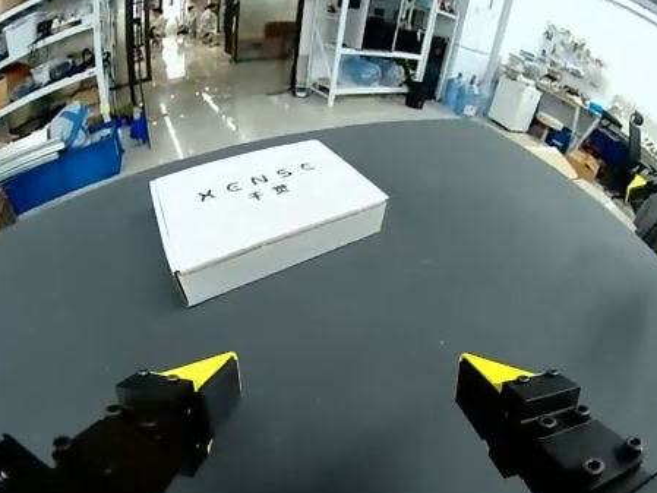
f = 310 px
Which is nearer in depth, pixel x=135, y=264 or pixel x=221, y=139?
pixel x=135, y=264
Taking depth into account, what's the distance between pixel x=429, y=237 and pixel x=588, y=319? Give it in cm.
20.5 cm
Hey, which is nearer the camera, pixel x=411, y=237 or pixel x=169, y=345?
pixel x=169, y=345
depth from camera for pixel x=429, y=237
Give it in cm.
30.4 cm
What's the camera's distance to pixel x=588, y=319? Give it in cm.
23.5 cm
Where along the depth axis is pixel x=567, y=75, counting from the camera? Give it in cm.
299.3 cm
